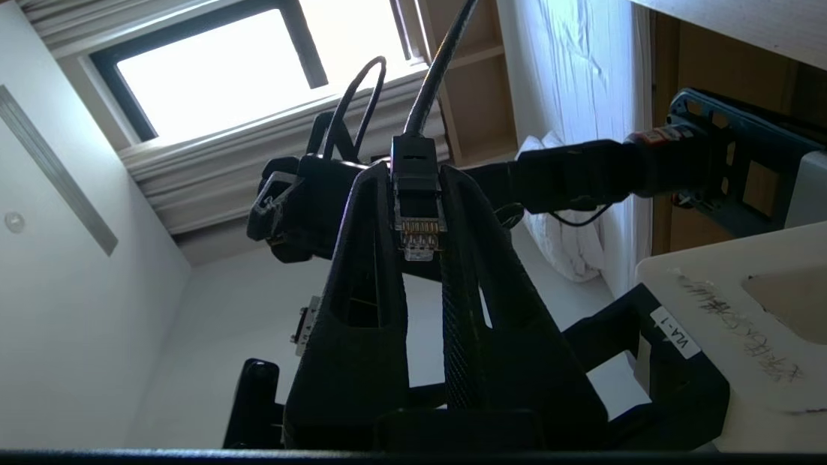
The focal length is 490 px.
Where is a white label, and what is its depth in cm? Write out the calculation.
Position in the image: (666, 323)
Opposite edges: (654, 309), (693, 355)
Span in pixels = √((693 - 654)² + (355 - 309)²) = 60 px
Real span ≈ 3.5 cm
Depth = focal length · real span / span in pixels = 490 · 3.5 / 60 = 28.6 cm
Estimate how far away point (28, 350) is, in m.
1.782
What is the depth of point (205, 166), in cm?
273.3
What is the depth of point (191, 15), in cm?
240.6
